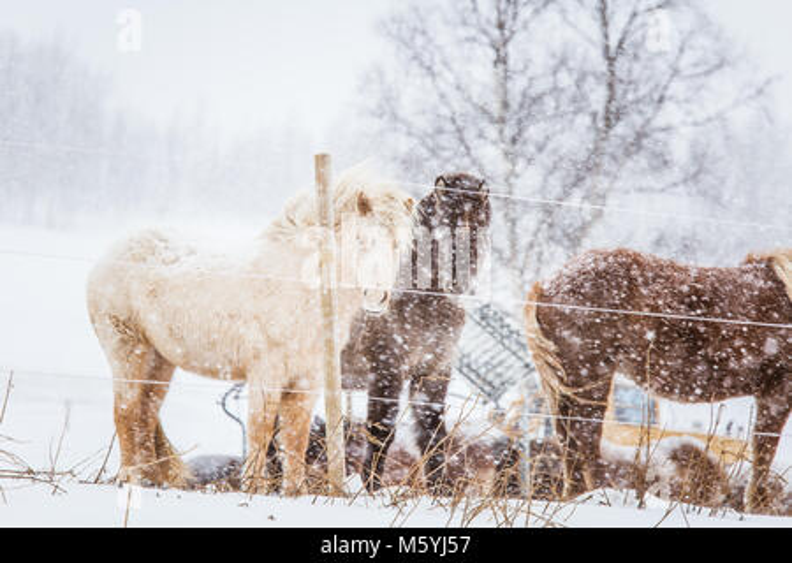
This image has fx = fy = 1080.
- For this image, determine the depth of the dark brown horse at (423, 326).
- approx. 15.5 feet
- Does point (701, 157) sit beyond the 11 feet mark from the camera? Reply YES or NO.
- YES
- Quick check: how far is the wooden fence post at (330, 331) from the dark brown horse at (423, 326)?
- approx. 1.5 feet
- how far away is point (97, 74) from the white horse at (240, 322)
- approx. 4.4 feet
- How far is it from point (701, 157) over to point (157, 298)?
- approx. 8.7 feet
